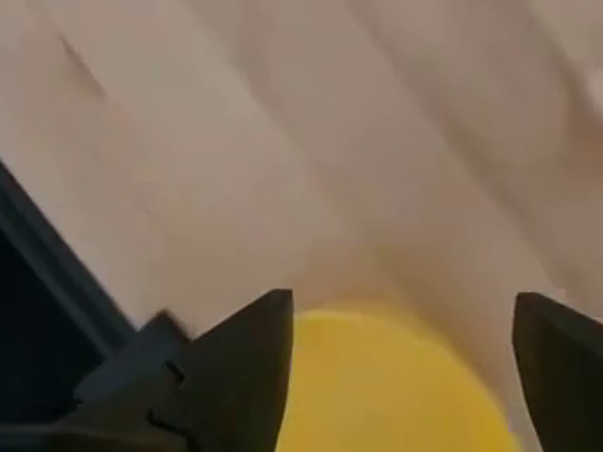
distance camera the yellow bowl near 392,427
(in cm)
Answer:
23.7 cm
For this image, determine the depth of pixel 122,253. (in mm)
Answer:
249 mm
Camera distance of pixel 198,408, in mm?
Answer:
64 mm
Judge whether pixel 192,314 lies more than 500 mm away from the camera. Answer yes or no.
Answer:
no
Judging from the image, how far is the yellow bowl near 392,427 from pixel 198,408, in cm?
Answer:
19.0 cm
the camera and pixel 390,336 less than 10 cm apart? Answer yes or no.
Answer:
no
